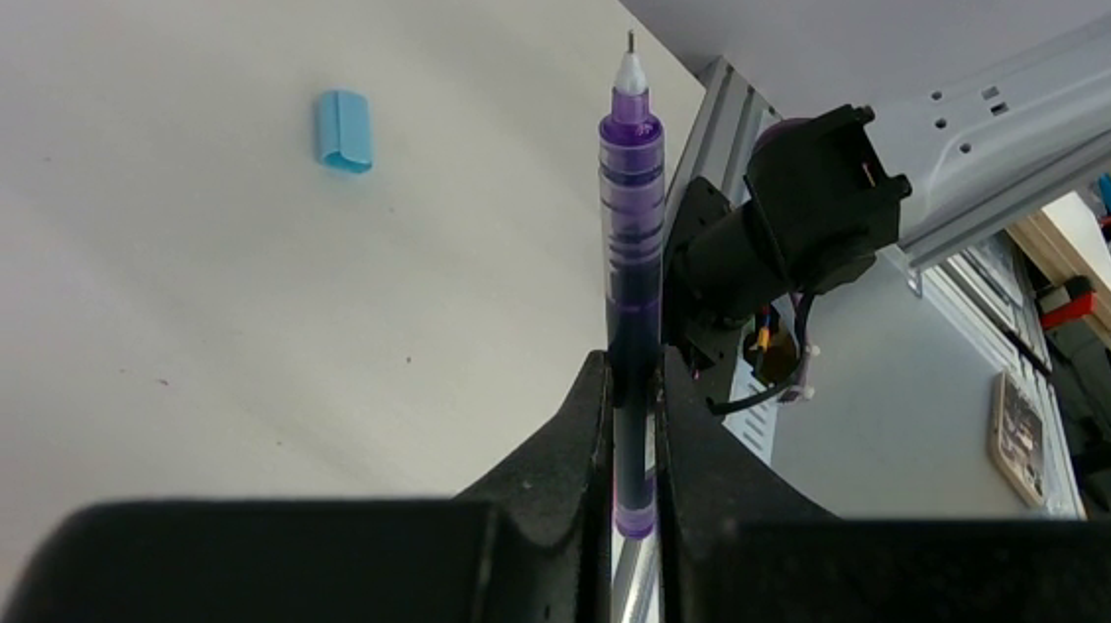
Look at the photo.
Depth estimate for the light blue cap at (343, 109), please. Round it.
About 36cm
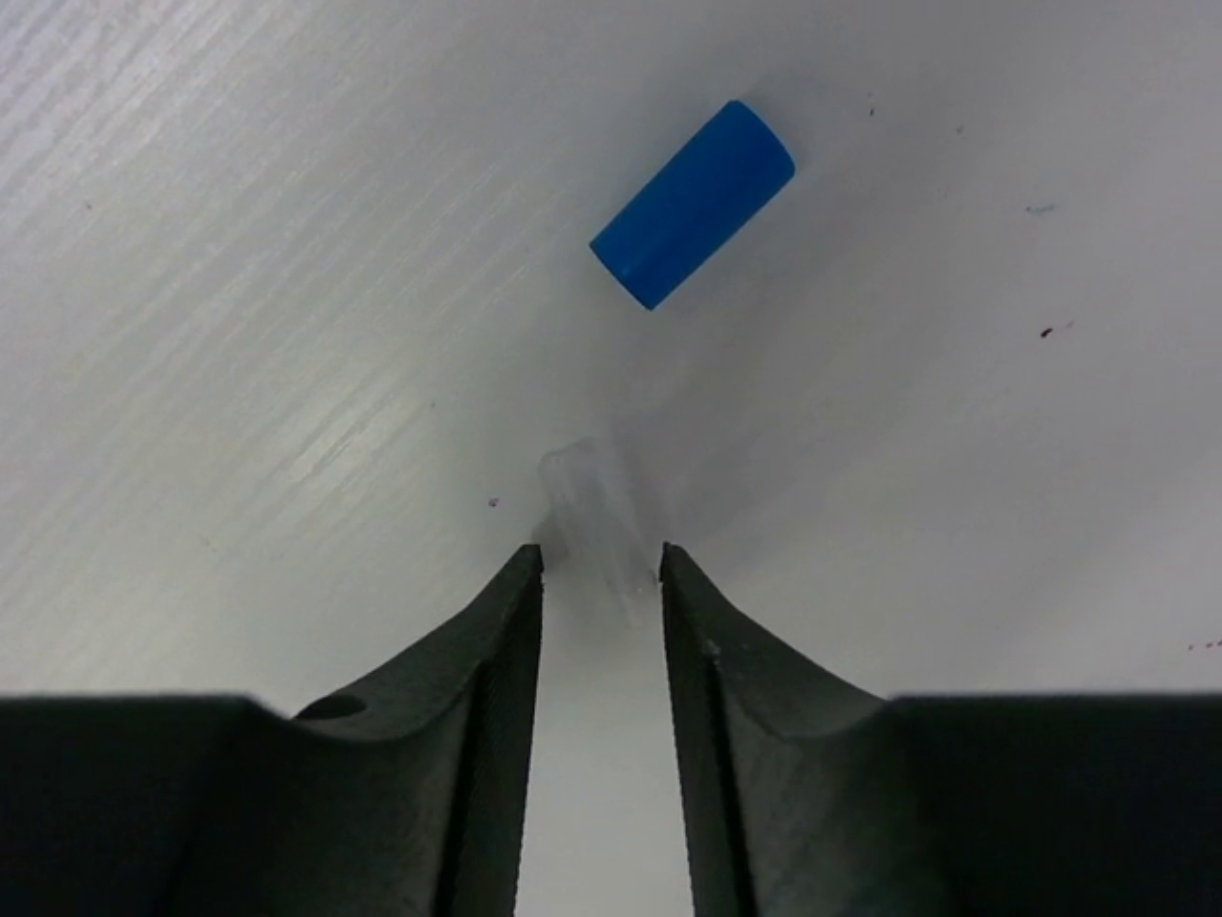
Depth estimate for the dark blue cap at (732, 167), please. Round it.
About 11cm
